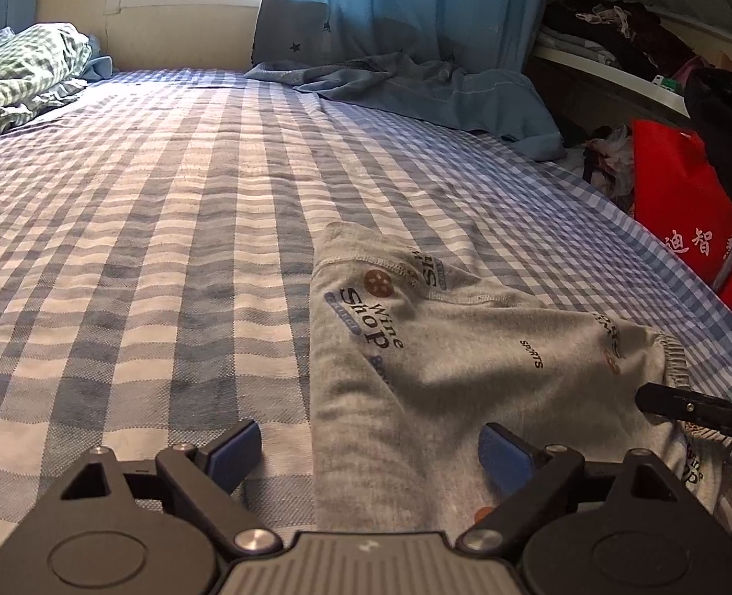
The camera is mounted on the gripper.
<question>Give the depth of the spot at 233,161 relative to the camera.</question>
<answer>About 394 millimeters.</answer>
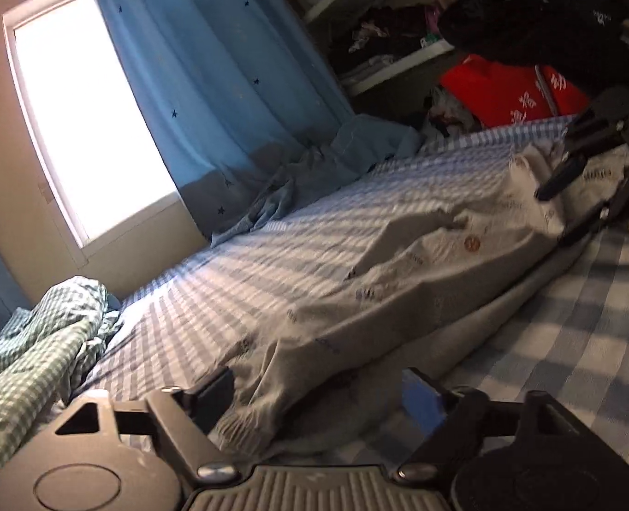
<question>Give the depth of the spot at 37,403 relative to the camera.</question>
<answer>About 372 millimeters.</answer>
